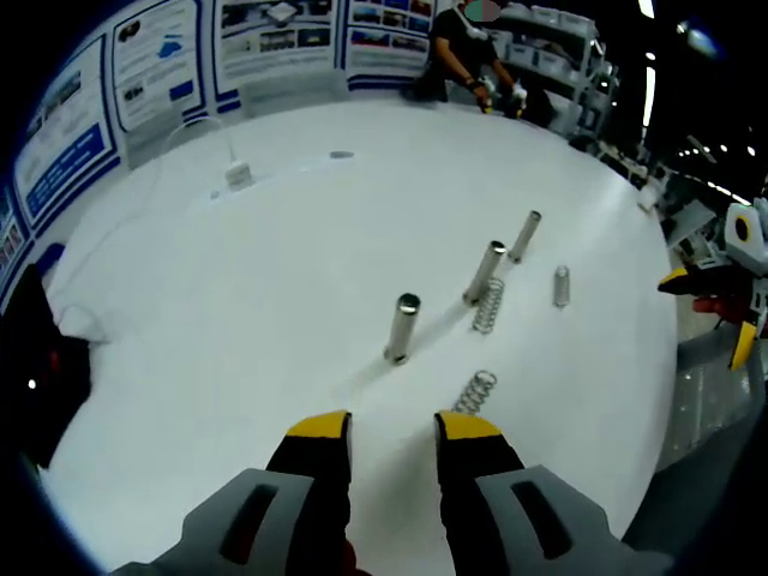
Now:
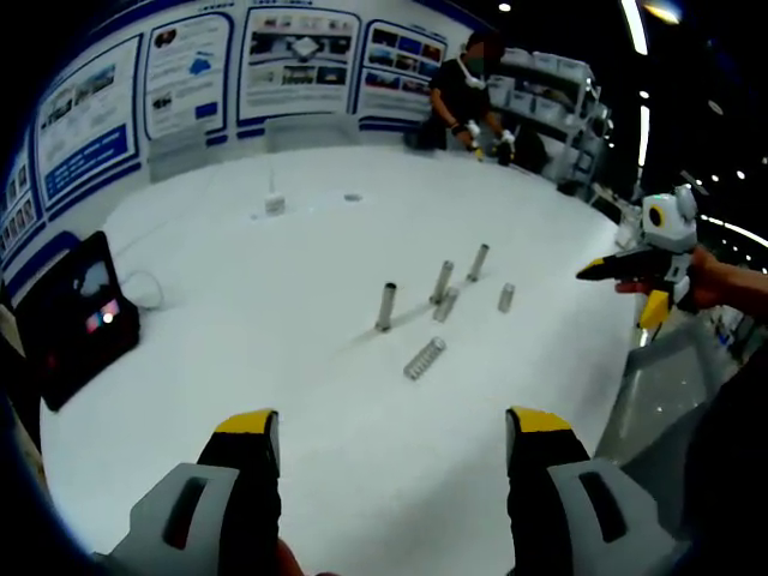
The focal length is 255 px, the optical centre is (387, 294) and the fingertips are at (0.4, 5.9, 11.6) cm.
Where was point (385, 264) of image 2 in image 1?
[389, 248]
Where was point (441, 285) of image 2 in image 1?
[484, 277]
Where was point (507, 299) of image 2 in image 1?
[562, 288]
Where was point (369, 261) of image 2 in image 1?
[366, 240]
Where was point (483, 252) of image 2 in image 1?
[532, 223]
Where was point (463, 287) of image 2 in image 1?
[505, 273]
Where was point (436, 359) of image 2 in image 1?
[486, 398]
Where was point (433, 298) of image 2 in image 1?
[469, 295]
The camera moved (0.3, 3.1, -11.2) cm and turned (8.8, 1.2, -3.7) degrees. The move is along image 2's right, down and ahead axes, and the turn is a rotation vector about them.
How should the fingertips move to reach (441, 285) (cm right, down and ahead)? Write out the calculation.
Same point in image 1: (484, 277)
Lens distortion: small
With the camera's turn undone = (484, 277) rotated by (-8.8, -1.2, 3.7) degrees = (478, 322)
Disparity in x = 478 - 441 = 37 px
Pixels from centre = 478 - 387 = 91 px
Depth = (focal length × move right - pixels from centre × move ahead) / disparity = (255 × 0.3 - 91 × (-11.2)) / 37 = (76.5 - (-1019.2)) / 37 = 1095.7 / 37 = 29.6 cm
Right of the camera = (x - centre x) × depth / focal length = (441 - 387) × 29.6 / 255 = 6.3 cm
Down from the camera = (y - centre y) × depth / focal length = (285 - 294) × 29.6 / 255 = -1.0 cm
From the fingertips = (right, down, depth) - fingertips = (6.3, -1.0, 29.6) - (0.4, 5.9, 11.6) = (5.9, -6.9, 18.0) cm
If I closed now, would that point be between the fingertips? no
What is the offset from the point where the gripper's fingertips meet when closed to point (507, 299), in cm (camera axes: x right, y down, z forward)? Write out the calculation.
Same point in image 1: (562, 288)
Lens distortion: too large to triangulate
Depth by eye ≈ 31.9 cm
Right of the camera ≈ 16.1 cm
Down from the camera ≈ 0.7 cm
From the fingertips = (right, down, depth) - fingertips = (16.1, 0.7, 31.9) - (0.4, 5.9, 11.6) = (15.7, -5.2, 20.3) cm
If I closed now, would that point be between the fingertips? no
